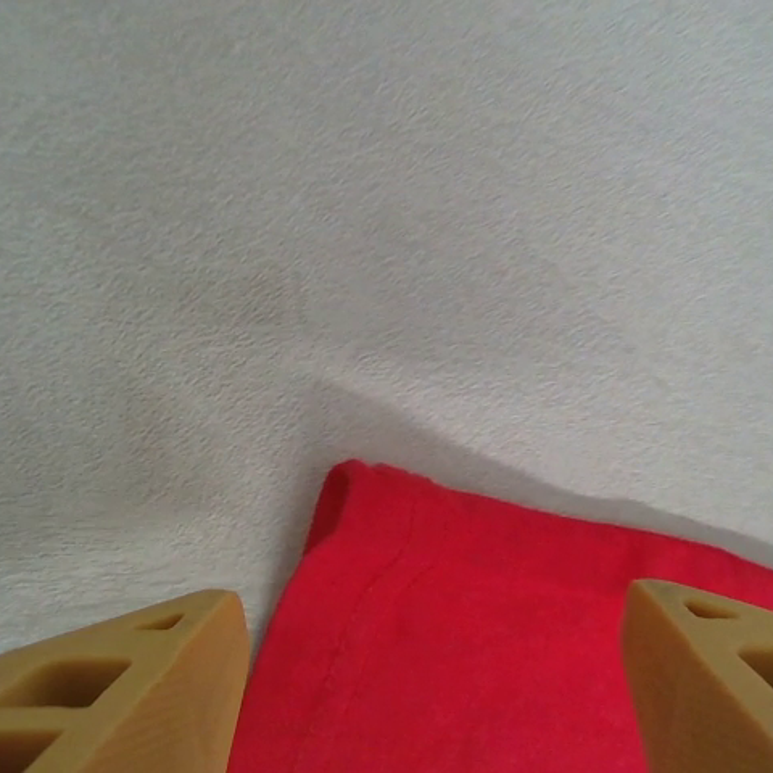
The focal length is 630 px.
Does the robot need to move its hand up or down, as its camera sees things, to point at the red cloth @ (442, 640)?

down

What's the left-right separation from the fingertips to the red cloth @ (442, 640) in meters? Number only. Positive means right.

+0.003

Along the gripper's axis, how far is the red cloth @ (442, 640) ahead of the jaws in meters? Number only.

0.022

